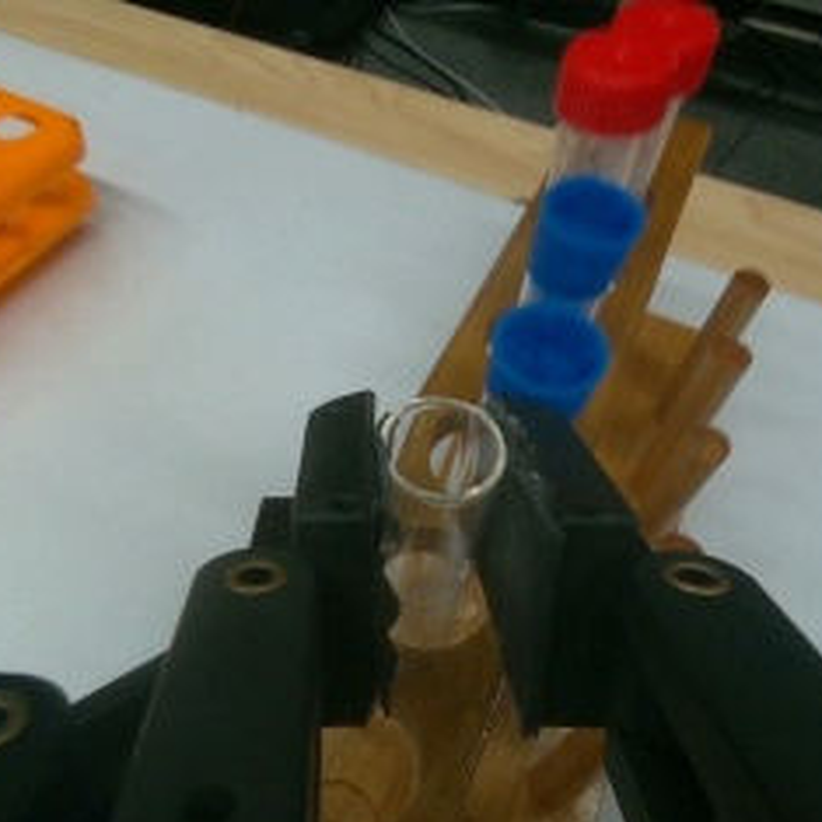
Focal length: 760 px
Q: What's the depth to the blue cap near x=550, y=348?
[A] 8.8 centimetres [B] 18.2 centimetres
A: [A] 8.8 centimetres
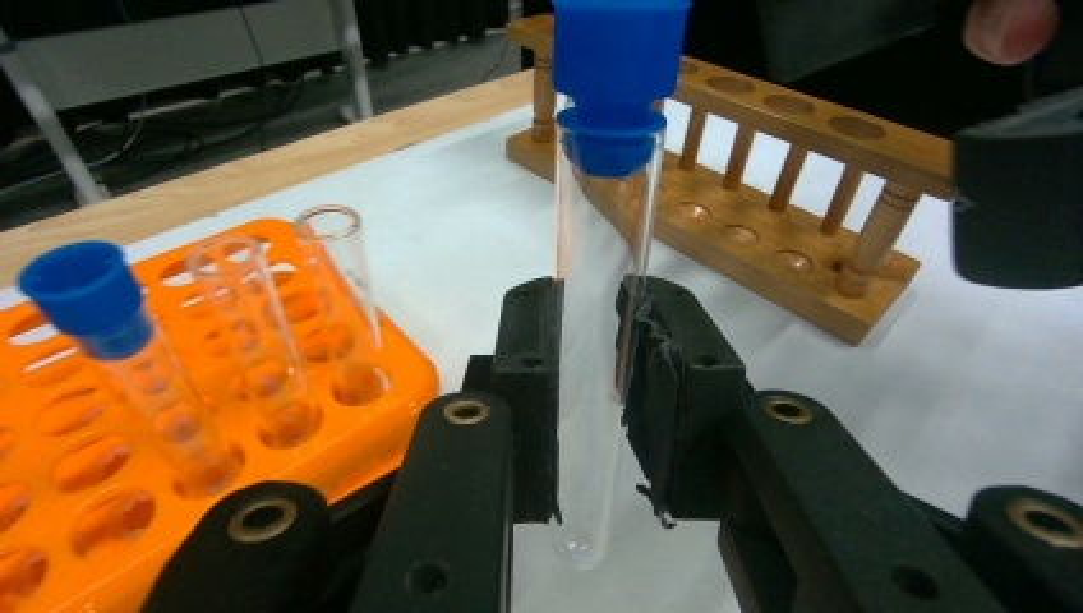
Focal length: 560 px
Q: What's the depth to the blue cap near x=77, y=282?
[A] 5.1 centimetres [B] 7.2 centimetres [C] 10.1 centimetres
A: [C] 10.1 centimetres
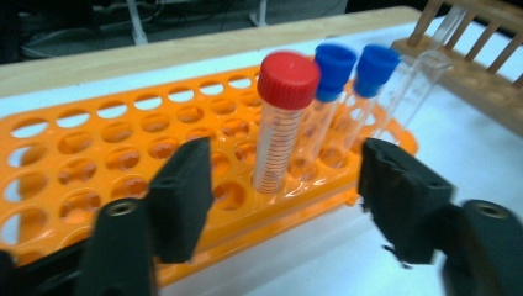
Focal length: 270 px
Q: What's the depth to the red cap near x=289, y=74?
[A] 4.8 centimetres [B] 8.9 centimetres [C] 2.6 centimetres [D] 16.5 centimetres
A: [B] 8.9 centimetres
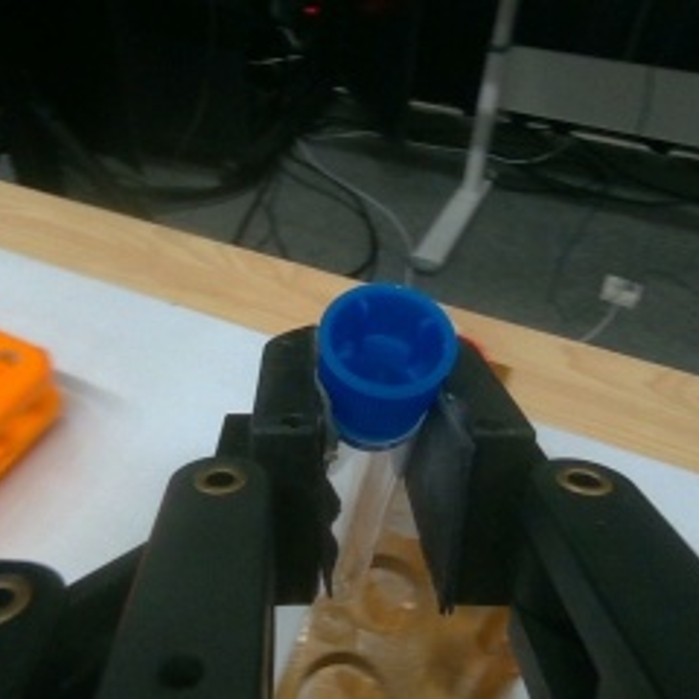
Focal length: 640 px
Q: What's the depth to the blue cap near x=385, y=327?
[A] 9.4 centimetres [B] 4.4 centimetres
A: [A] 9.4 centimetres
